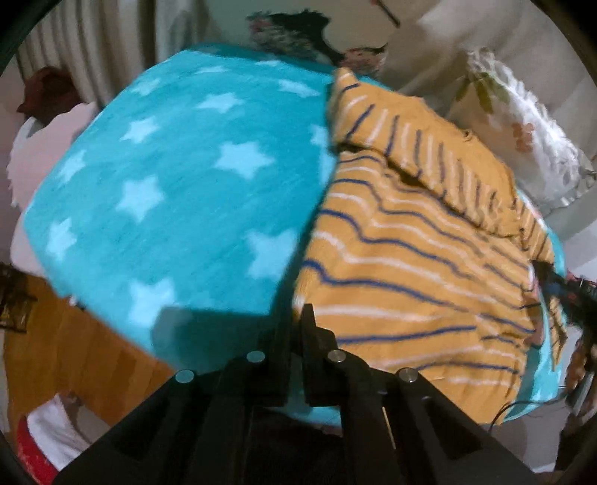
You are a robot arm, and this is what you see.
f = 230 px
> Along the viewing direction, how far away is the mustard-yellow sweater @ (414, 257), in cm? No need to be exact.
20 cm
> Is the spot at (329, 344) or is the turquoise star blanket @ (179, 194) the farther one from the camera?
The turquoise star blanket @ (179, 194)
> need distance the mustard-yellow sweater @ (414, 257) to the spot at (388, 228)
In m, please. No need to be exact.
0.04 m
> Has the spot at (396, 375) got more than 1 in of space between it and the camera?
Yes
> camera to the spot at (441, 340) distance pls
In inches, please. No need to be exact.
6 in
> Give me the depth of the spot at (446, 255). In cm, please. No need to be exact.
21 cm
